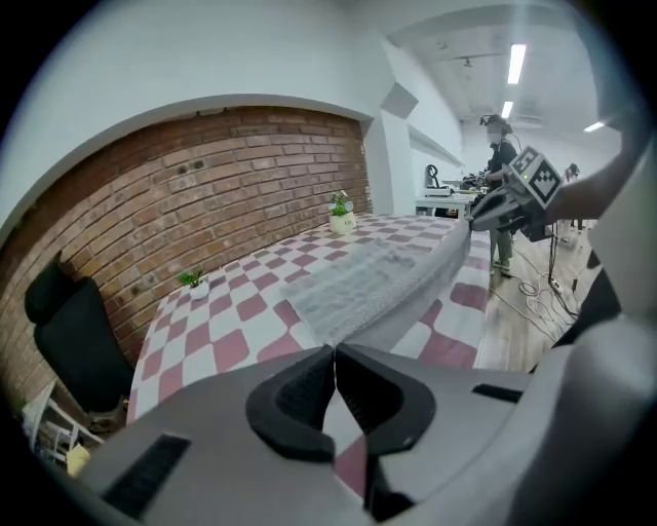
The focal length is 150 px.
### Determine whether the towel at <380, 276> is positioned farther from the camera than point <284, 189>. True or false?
false

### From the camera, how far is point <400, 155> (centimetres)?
99.8

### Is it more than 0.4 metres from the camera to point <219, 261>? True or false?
true

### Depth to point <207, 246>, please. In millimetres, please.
561

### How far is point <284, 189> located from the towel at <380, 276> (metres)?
0.677

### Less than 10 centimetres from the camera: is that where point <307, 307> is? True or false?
false

